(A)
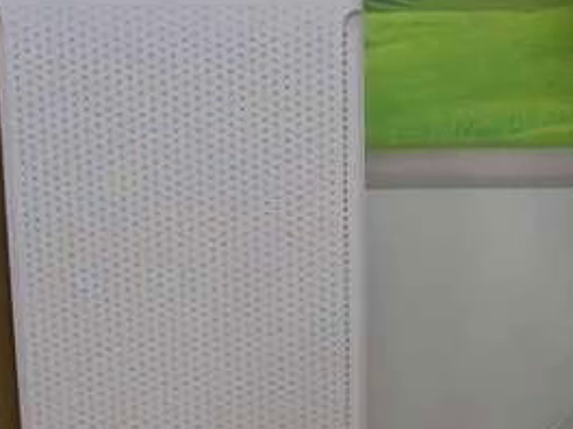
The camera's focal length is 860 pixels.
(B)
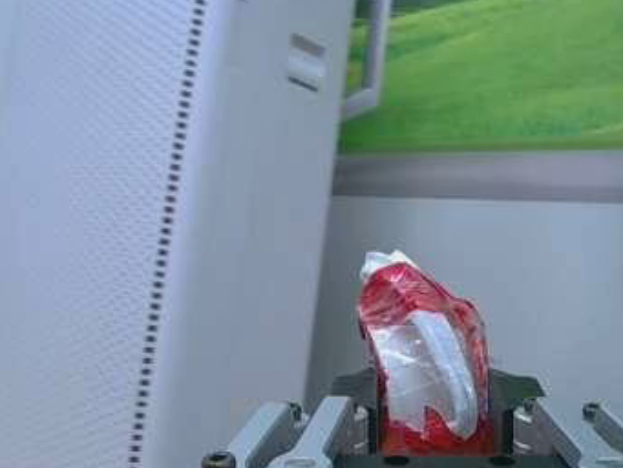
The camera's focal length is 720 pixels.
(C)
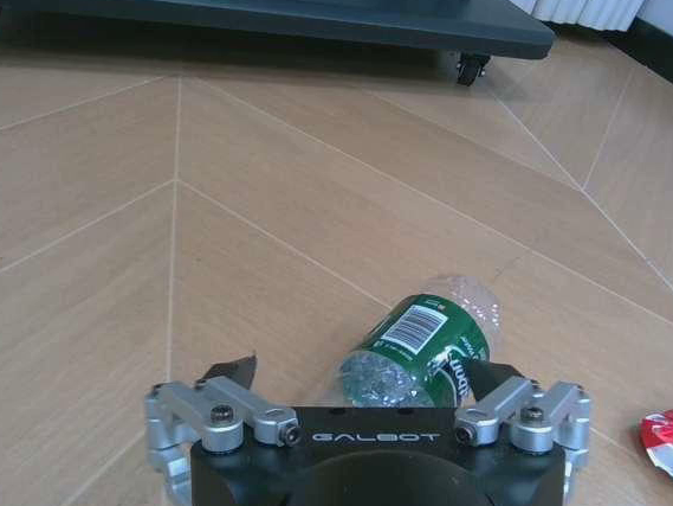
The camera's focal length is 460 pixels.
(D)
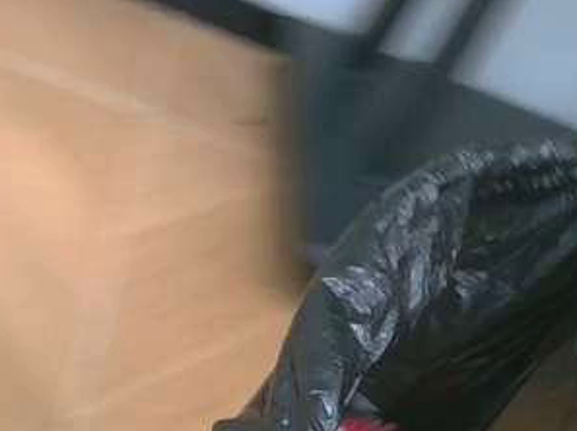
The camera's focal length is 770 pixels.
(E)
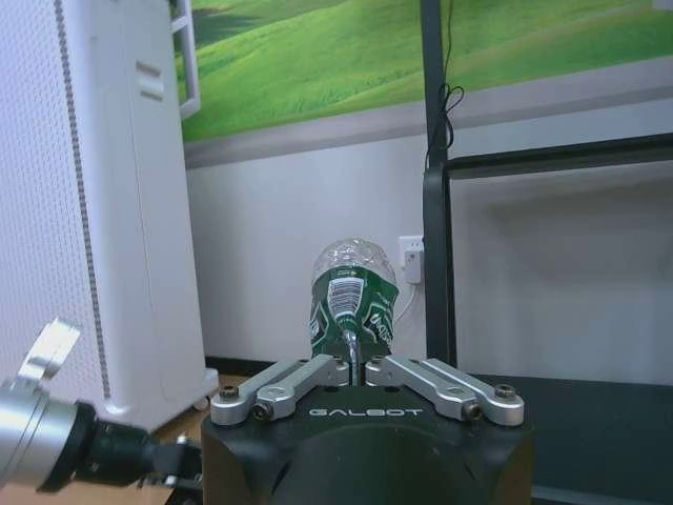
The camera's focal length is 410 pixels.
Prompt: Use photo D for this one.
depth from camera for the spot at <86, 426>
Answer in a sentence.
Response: The spot at <86, 426> lies at roughly 0.54 m from the camera.

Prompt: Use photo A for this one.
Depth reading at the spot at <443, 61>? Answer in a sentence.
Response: The distance between the lens and the spot at <443, 61> is 1.76 m.

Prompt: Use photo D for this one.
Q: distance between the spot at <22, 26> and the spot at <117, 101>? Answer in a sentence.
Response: The estimated distance from the spot at <117, 101> to the spot at <22, 26> is 0.14 m.

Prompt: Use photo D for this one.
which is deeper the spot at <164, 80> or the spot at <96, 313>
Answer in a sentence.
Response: Of the pair the spot at <164, 80> and the spot at <96, 313>, the one farther out is the spot at <164, 80>.

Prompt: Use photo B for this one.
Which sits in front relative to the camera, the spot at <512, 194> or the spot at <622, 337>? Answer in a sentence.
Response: In the comparison between the spot at <512, 194> and the spot at <622, 337>, the closer to the camera is the spot at <622, 337>.

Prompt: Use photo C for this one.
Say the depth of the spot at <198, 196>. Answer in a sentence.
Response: The camera is separated from the spot at <198, 196> by 0.36 m.

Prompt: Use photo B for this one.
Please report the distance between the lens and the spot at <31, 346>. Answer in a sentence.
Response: The distance from the camera to the spot at <31, 346> comes out to 1.11 m.

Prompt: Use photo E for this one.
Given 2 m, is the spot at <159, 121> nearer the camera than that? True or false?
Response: True.

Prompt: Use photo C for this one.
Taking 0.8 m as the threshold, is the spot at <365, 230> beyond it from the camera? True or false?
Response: False.

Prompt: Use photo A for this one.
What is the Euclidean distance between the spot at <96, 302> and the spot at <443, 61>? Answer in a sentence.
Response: Measured point to point, the spot at <96, 302> and the spot at <443, 61> are 0.87 m apart.

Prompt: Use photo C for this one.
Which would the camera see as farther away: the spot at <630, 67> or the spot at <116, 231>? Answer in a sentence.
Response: Between the spot at <116, 231> and the spot at <630, 67>, the one that lies farther from the camera is the spot at <630, 67>.

